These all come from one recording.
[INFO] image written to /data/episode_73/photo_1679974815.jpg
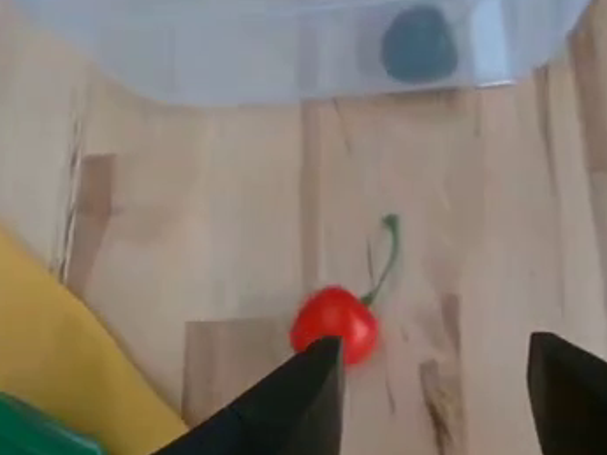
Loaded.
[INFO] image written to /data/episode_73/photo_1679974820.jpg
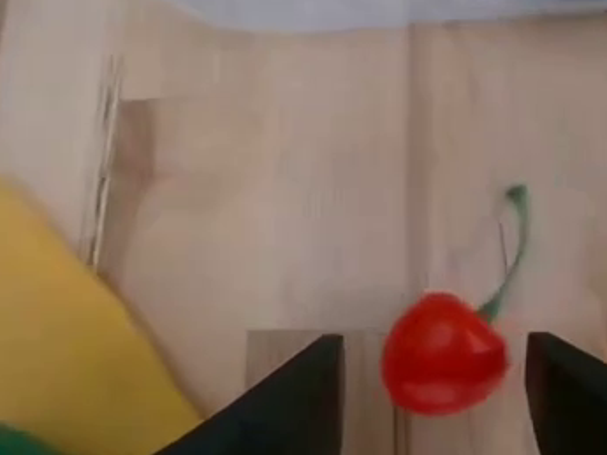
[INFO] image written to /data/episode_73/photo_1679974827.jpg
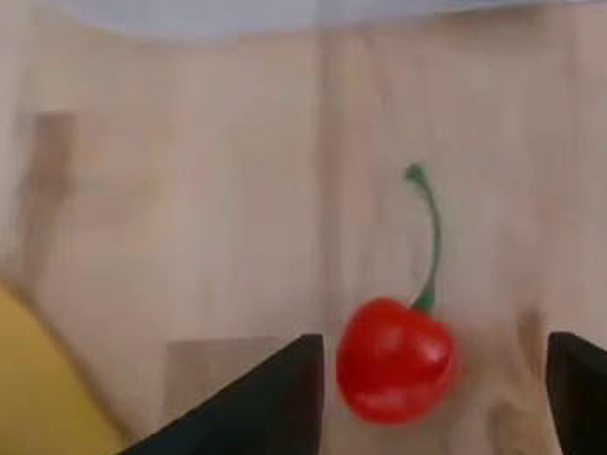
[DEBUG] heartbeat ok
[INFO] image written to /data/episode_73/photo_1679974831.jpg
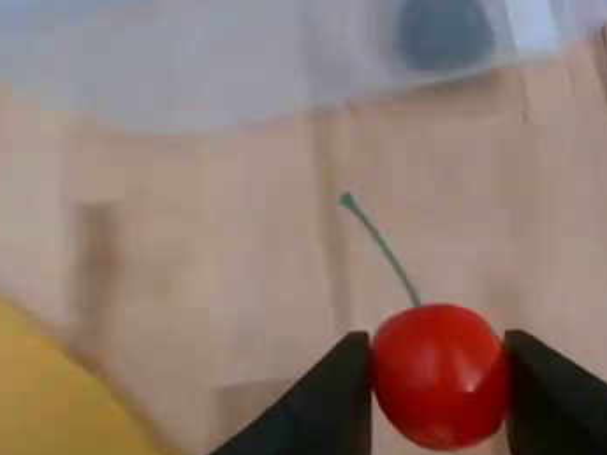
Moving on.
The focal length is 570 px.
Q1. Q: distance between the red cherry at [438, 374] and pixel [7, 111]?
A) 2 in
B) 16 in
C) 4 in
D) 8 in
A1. D)

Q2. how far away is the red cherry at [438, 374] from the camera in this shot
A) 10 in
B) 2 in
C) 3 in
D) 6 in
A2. C)

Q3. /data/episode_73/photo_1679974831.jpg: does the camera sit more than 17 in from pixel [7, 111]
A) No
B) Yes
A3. A)

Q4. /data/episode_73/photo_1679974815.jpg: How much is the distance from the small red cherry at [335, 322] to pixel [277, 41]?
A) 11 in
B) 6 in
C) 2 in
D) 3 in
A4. D)

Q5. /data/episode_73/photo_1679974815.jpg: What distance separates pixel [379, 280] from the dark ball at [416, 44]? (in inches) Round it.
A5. 3 in.

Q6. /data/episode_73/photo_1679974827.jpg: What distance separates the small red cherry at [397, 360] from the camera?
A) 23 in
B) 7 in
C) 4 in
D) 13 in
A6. C)

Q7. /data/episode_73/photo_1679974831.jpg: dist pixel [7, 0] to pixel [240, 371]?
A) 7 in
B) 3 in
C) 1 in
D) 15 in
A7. A)

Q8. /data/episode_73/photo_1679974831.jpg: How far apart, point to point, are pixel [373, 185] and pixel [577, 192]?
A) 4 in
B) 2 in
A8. B)

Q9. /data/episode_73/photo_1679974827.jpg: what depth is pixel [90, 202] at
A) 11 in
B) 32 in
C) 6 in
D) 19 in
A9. C)

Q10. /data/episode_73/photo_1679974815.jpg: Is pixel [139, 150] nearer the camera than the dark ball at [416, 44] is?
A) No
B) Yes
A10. A)

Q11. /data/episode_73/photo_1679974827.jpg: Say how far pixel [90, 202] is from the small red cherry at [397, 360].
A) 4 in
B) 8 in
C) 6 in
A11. A)

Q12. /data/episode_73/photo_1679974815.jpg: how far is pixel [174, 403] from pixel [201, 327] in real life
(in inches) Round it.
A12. 1 in.

